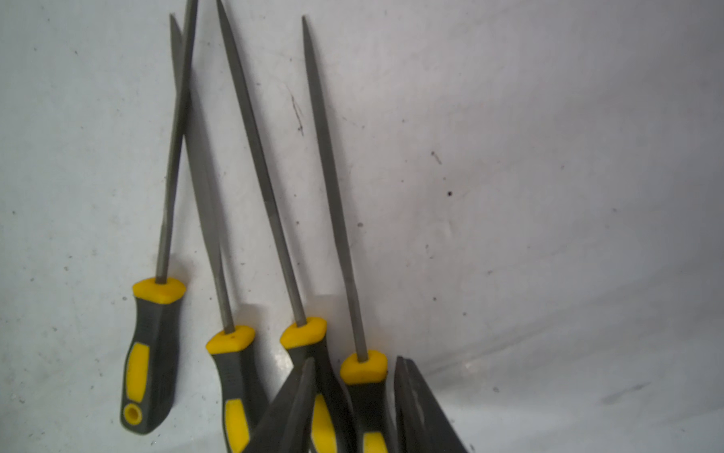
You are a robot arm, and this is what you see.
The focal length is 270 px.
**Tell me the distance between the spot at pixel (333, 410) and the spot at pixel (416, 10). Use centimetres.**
13.6 cm

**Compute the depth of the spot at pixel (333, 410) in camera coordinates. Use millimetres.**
100 mm

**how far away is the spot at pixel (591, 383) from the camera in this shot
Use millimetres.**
100 mm

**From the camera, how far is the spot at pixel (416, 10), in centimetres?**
9.3 cm

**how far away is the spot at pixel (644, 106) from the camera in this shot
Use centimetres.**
8.9 cm

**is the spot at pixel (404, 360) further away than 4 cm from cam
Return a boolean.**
True

